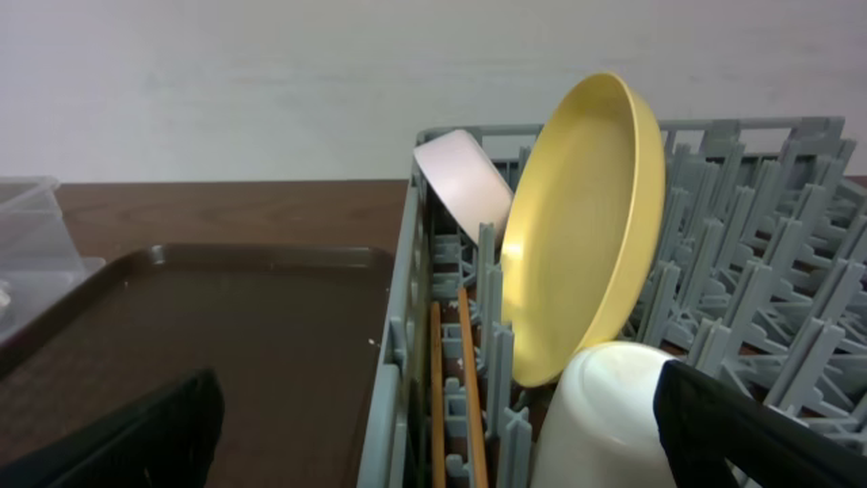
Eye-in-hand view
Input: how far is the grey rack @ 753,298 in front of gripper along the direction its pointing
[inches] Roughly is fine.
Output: 6 in
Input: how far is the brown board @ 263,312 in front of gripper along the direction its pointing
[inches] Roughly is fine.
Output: 10 in
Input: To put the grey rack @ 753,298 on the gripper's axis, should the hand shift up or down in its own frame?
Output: Down
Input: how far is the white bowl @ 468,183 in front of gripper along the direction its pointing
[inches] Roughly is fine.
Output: 10 in
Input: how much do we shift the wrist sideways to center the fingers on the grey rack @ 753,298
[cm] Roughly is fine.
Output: 20 cm to the right
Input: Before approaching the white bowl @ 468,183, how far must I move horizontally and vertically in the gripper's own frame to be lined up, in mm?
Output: 28 mm to the right and 31 mm down
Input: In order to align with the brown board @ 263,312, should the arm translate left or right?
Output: Left
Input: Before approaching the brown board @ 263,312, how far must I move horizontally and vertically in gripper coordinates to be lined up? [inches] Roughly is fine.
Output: 6 in to the left and 6 in down
